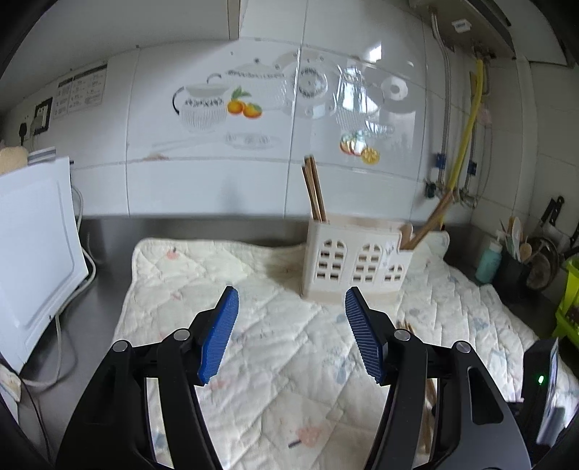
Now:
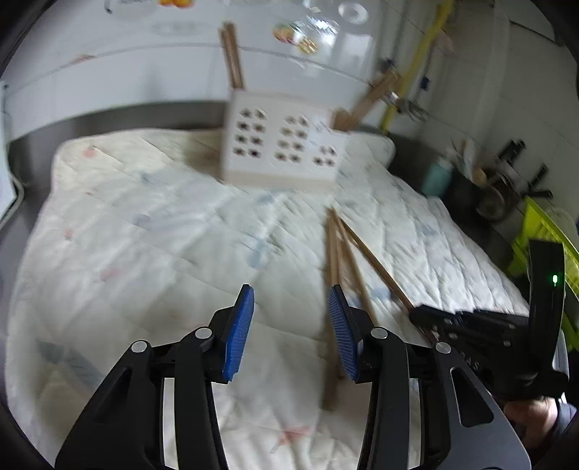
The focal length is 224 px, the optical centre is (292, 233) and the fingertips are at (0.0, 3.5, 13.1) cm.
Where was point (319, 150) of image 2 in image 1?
[389, 269]
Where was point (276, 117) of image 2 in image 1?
[354, 247]
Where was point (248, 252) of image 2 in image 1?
[335, 370]
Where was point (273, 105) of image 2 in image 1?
[351, 236]
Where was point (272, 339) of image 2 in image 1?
[354, 436]
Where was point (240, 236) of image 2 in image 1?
[327, 355]
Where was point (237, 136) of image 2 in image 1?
[319, 263]
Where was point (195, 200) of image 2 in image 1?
[285, 320]
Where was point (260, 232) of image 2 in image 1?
[343, 352]
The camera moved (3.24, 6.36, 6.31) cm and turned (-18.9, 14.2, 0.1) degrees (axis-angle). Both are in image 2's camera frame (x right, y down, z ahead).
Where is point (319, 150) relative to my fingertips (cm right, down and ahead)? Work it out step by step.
Match in image 1: (389, 269)
Lens distortion: too large to triangulate
Depth by eye ≈ 32.1 cm
Right of the camera ≈ 4.2 cm
Down from the camera ≈ -12.7 cm
Offset = (right, down, depth) − fingertips = (4.2, -12.7, 32.1) − (0.0, 3.5, 13.1) = (4.2, -16.2, 19.0) cm
Between the fingers? no
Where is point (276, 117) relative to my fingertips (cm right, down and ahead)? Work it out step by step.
Match in image 1: (354, 247)
Lens distortion: too large to triangulate
Depth by eye ≈ 27.2 cm
Right of the camera ≈ -2.1 cm
Down from the camera ≈ -15.7 cm
Offset = (right, down, depth) − fingertips = (-2.1, -15.7, 27.2) − (0.0, 3.5, 13.1) = (-2.1, -19.2, 14.1) cm
Between the fingers? no
